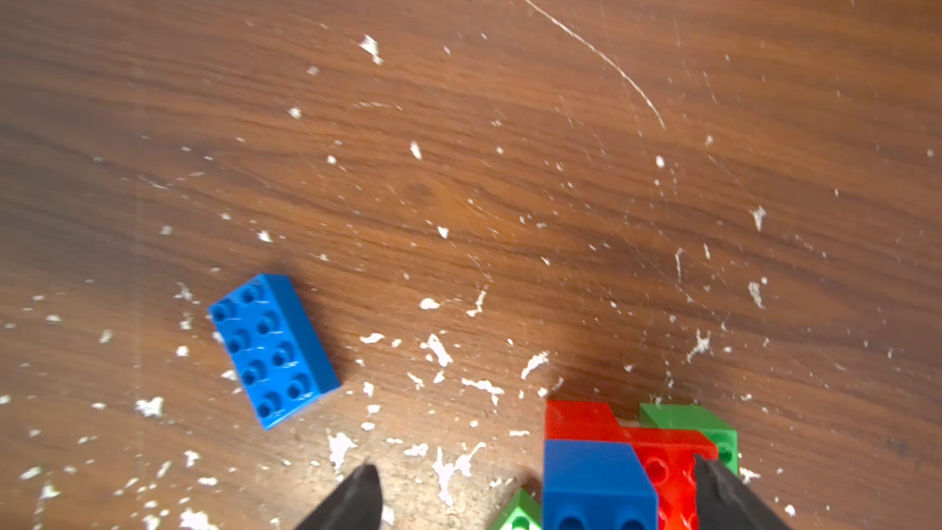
If the green square lego brick at [658, 416] is tapped gently on its right side as the camera sees it, so it shifts a bit, are the blue brick at [287, 376] and the green square lego brick at [658, 416] closer together or further apart afterwards? Return JSON. Answer: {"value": "closer together"}
To widen the gap between the blue brick at [287, 376] and the green square lego brick at [658, 416] by moving only the green square lego brick at [658, 416], should it be shoved left or right in the image? Return JSON. Answer: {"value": "right"}
